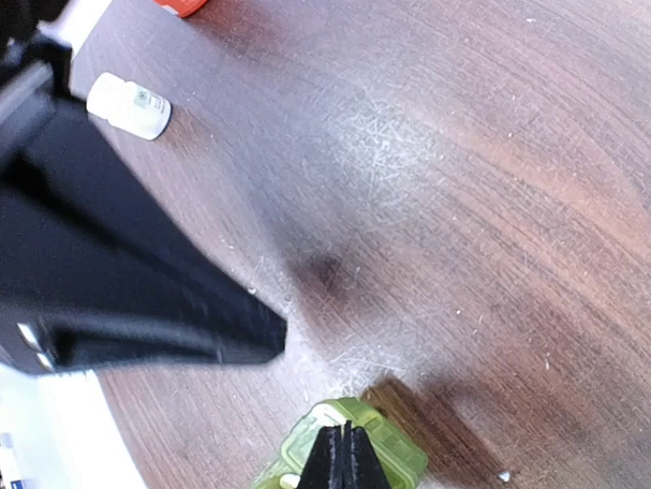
The point at [472, 139] is how far from the camera, in centimeters? Answer: 12
Of the two, the point at [344, 30] and the point at [566, 365], which one is farther back? Answer: point at [344, 30]
Estimate depth: the point at [382, 478]. I need it in centimeters. Answer: 6
How much distance separates the camera from the point at [548, 232], in centimeters? Answer: 10
What's the distance to the point at [589, 27] from the camera position, in centimeters? Answer: 10
